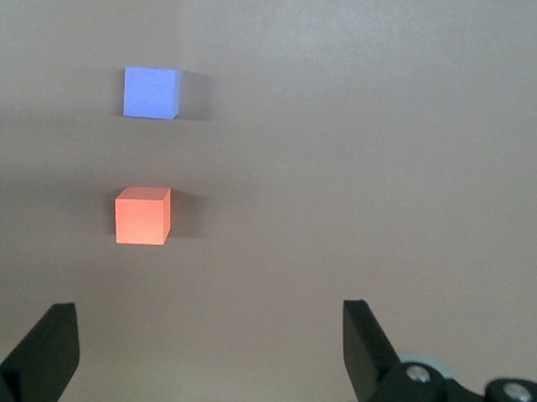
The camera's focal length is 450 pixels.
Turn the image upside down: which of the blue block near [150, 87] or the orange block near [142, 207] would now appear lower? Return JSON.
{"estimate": "the blue block"}

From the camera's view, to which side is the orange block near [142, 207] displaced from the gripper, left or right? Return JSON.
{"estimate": "left"}

